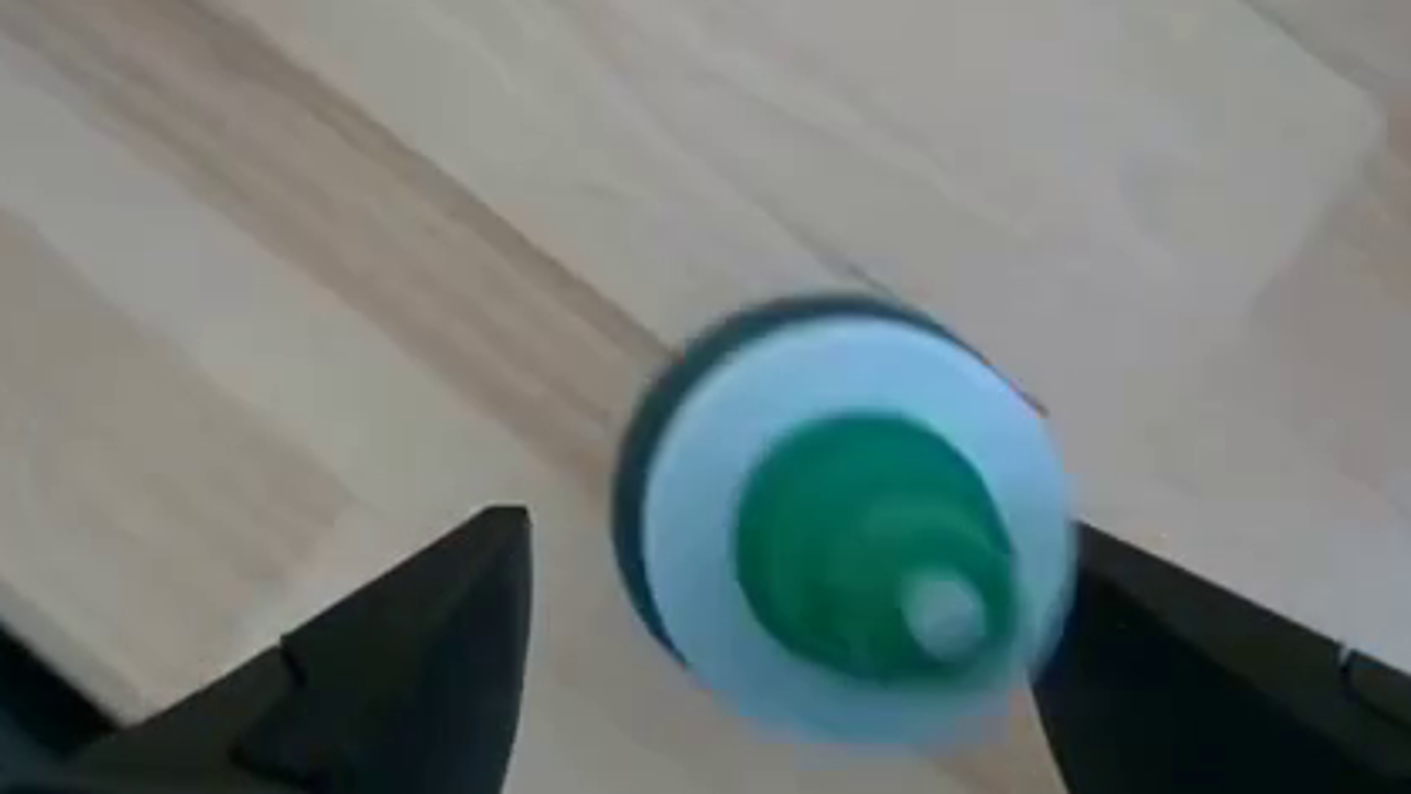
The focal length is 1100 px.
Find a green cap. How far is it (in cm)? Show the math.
Position in the image: (875, 576)
Edge pixels: (737, 549), (1010, 549)
Apparent size = 1010 - 737 = 273 px
Physical size: about 1.6 cm
Depth = focal length * physical size / apparent size = 1100 * 1.6 / 273 = 6.4 cm
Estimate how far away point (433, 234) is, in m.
0.167
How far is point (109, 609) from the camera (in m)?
0.168
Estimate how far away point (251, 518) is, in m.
0.167
